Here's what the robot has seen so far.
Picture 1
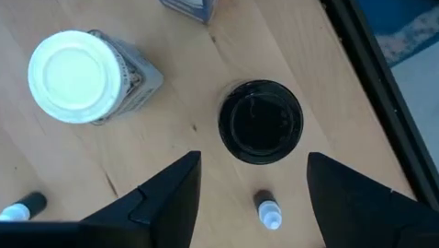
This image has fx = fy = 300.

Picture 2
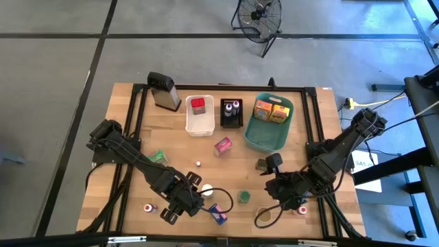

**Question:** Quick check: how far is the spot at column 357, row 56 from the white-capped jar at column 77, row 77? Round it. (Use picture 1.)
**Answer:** approx. 0.22 m

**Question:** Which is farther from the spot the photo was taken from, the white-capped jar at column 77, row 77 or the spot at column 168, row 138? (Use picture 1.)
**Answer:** the spot at column 168, row 138

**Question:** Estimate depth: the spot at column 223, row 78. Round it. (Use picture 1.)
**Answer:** approx. 0.25 m

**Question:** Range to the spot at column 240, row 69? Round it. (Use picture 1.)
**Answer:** approx. 0.25 m

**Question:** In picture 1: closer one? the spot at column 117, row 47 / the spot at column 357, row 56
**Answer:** the spot at column 117, row 47

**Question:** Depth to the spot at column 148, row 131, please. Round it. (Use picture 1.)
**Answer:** approx. 0.26 m

